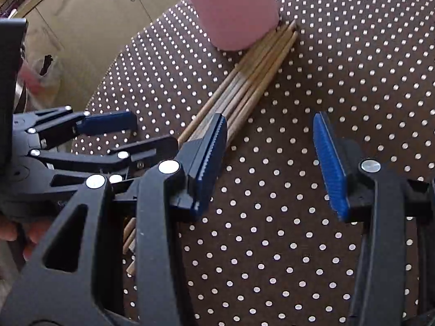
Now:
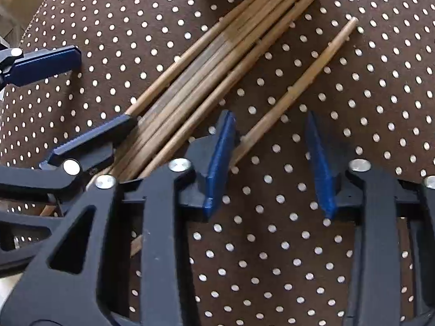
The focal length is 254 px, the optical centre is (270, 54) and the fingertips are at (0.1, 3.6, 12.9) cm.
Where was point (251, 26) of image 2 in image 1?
[258, 62]
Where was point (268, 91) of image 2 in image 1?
[280, 109]
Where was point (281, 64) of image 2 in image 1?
[287, 88]
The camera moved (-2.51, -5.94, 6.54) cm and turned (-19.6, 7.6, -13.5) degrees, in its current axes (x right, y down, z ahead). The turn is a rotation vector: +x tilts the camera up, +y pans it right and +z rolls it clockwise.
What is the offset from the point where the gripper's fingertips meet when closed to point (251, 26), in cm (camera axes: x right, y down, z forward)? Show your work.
Same point in image 1: (258, 62)
Lens distortion: small
Corrected for the turn = (258, 62) rotated by (19.6, -7.6, 13.5) degrees = (231, -35)
Disparity in y = -35 - 26 = -61 px
Pixels from centre = -35 - 54 = -89 px
Depth = (focal length * move down - pixels from centre * move ahead) / disparity = (254 * (-5.94) - (-89) * 6.54) / (-61) = (-1508.76 - (-582.06)) / (-61) = -926.7 / (-61) = 15.2 cm
Right of the camera = (x - centre x) * depth / focal length = (251 - 270) * 15.2 / 254 = -1.1 cm
Down from the camera = (y - centre y) * depth / focal length = (26 - 54) * 15.2 / 254 = -1.7 cm
From the fingertips = (right, down, depth) - fingertips = (-1.1, -1.7, 15.2) - (0.1, 3.6, 12.9) = (-1.2, -5.3, 2.3) cm
Would closing now pinch that exact spot? no
